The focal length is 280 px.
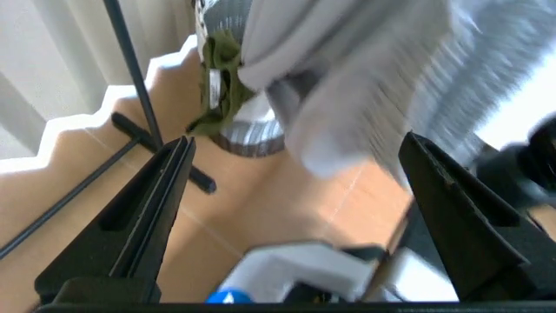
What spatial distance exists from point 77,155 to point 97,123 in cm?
11.7

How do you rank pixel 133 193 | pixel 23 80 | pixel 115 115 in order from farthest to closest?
pixel 115 115, pixel 23 80, pixel 133 193

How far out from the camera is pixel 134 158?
2.781ft

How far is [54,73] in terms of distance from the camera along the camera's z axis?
0.704 meters

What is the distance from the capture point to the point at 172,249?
0.753 meters

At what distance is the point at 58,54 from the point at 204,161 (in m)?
0.453

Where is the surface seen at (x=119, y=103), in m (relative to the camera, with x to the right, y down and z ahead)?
(-0.497, -0.167, 0.895)

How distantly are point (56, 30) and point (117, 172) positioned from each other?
0.382 meters

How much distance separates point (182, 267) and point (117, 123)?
479mm

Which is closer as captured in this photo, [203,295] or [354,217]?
[203,295]

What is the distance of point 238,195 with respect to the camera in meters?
0.861

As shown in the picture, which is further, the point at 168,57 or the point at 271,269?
the point at 168,57

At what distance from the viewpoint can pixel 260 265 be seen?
21.45 inches

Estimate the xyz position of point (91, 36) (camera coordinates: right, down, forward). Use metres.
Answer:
(-0.486, -0.315, 0.739)

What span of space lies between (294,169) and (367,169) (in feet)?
0.895

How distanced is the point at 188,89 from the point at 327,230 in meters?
0.675

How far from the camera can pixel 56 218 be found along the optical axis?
0.732m

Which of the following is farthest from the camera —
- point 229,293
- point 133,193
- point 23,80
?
point 23,80

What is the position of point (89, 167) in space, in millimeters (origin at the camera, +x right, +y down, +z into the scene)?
(-537, 32, 810)

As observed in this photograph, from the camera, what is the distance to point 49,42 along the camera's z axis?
2.131 ft

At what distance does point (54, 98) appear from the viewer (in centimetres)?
75.4

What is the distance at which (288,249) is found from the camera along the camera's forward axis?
55.9 cm

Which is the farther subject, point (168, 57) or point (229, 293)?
point (168, 57)
